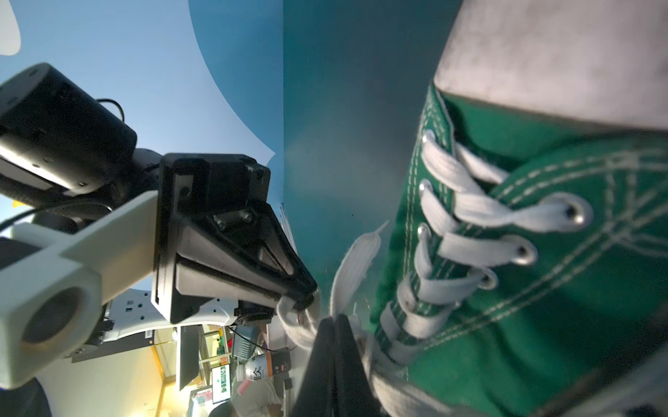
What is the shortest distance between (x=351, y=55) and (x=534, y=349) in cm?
23.1

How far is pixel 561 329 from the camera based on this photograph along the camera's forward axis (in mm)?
71

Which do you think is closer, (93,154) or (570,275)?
(570,275)

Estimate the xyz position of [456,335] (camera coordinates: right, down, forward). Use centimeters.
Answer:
(4.9, 4.7, 10.6)

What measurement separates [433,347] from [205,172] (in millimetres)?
147

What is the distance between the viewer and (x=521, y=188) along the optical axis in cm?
6.4

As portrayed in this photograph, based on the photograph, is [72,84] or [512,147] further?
[72,84]

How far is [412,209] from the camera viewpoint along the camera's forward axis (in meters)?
0.109

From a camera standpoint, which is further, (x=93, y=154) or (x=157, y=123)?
(x=157, y=123)

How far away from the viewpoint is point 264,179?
0.584 feet

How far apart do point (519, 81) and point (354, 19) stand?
0.667 ft

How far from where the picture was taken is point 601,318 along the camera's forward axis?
0.063 meters

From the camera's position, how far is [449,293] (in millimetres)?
88

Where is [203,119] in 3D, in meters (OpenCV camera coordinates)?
(-0.342, -0.220, 0.629)

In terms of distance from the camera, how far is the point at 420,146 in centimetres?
9.7

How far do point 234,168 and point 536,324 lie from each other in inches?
6.24

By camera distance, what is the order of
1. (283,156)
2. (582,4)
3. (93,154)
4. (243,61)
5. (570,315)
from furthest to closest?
(283,156) → (243,61) → (93,154) → (570,315) → (582,4)

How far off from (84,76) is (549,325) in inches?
32.75

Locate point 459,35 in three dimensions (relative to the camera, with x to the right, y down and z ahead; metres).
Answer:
(0.038, -0.049, 0.073)

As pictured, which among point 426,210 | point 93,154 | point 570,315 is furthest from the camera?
point 93,154

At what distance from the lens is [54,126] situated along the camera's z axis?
0.139 meters

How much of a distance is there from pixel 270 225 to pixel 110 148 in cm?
12.5

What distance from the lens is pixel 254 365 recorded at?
2.672ft
